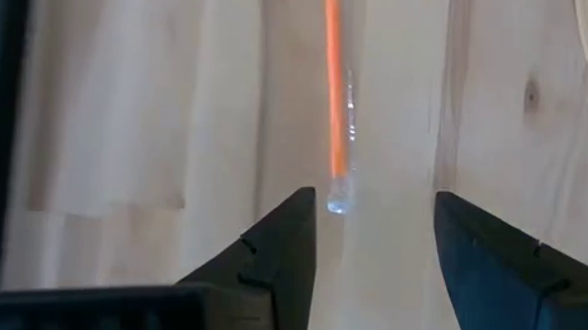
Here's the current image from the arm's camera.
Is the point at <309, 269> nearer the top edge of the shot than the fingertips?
No.
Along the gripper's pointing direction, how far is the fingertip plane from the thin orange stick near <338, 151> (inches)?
4.0 inches.
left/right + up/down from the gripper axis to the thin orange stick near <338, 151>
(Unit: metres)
Left 0.013 metres, then down 0.025 metres.
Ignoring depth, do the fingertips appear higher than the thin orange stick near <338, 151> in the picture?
No.
